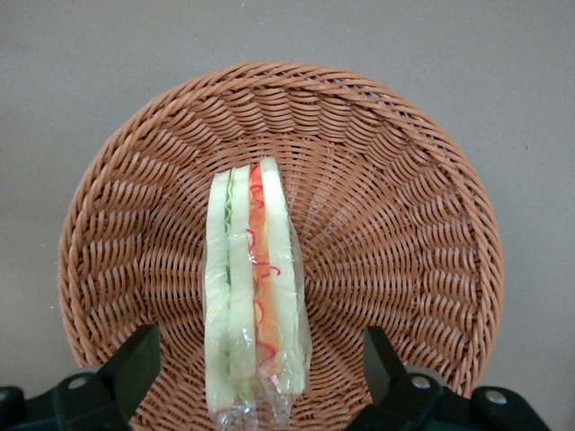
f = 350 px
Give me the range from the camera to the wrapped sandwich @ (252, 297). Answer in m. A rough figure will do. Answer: Approx. 0.18 meters.
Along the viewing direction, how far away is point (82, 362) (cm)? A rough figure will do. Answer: Approx. 24 centimeters.
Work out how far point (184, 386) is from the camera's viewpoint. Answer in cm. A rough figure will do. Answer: Approx. 27 centimeters.
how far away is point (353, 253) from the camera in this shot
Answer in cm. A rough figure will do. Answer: Approx. 26 centimeters.
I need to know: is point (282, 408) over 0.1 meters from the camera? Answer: Yes.
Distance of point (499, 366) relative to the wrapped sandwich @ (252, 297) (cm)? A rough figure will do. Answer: Approx. 24 centimeters.
